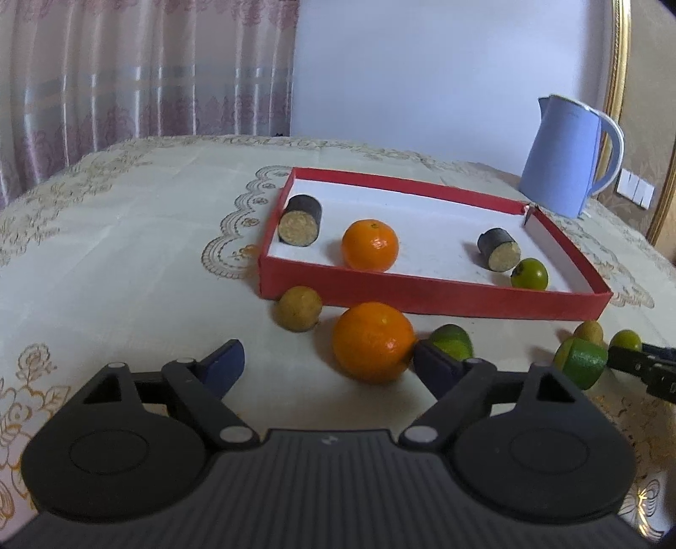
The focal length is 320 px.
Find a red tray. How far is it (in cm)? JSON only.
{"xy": [422, 295], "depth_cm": 19.9}
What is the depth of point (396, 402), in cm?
15.0
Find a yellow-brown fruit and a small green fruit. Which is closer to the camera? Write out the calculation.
Yellow-brown fruit: at (298, 313), depth ≈ 17.7 cm
Small green fruit: at (529, 275), depth ≈ 22.3 cm
Compare the depths: 17.7 < 22.3
Closer: yellow-brown fruit
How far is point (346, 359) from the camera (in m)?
0.150
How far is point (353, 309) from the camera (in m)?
0.162
